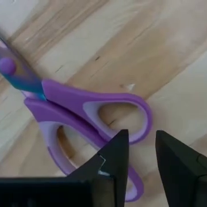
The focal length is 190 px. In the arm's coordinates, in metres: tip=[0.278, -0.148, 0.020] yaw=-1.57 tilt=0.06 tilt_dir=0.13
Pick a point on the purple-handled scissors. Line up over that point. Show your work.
Purple-handled scissors: at (83, 112)
Where the gripper would land: (139, 118)
Offset right in the picture: about -0.040 m
Offset up in the picture: about 0.007 m
Picture right, in the arm's axes = (cos(yaw), sin(yaw)) = (cos(-1.57), sin(-1.57)) = (0.001, -1.000)
Picture up, in the arm's axes = (-sin(yaw), cos(yaw)) = (1.000, 0.001)
Move = offset right * picture right + offset up * picture up = -0.040 * (0.001, -1.000) + 0.007 * (1.000, 0.001) = (0.007, 0.040) m
Goal = tip + move = (0.278, -0.148) + (0.007, 0.040) = (0.285, -0.108) m
Distance to move = sqrt(0.007^2 + 0.040^2) = 0.041 m
Already lined up (within 0.02 m)? 0.041 >= 0.02, so no
